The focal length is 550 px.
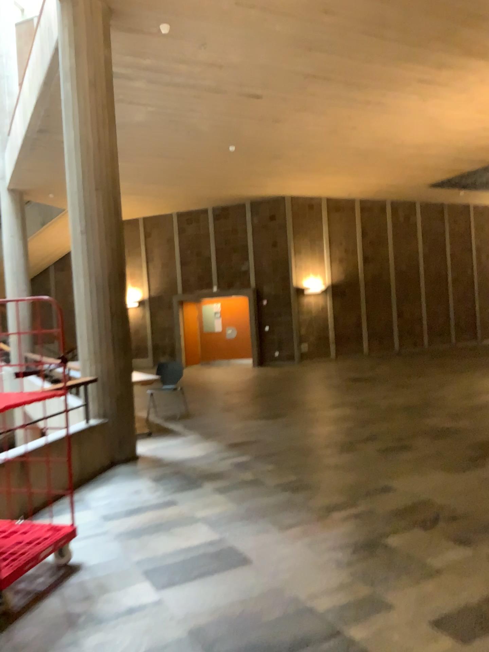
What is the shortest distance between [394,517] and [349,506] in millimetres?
368

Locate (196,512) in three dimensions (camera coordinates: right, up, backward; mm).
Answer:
(-368, -1401, -4105)

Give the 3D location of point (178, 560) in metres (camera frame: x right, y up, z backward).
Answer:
(-0.40, -1.42, -3.30)

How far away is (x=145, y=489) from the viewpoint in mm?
4668

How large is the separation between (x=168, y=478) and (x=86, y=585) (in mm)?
1884

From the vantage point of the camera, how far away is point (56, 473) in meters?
3.49

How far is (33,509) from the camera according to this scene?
403 cm

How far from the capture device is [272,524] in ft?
12.4

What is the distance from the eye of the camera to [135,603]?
9.27ft

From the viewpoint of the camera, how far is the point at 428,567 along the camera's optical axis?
3029 millimetres

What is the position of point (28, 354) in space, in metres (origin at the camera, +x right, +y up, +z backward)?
(-1.40, -0.19, -3.54)

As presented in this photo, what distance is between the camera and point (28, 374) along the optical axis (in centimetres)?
350

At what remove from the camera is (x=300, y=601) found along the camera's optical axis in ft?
9.06

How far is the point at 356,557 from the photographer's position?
320 cm
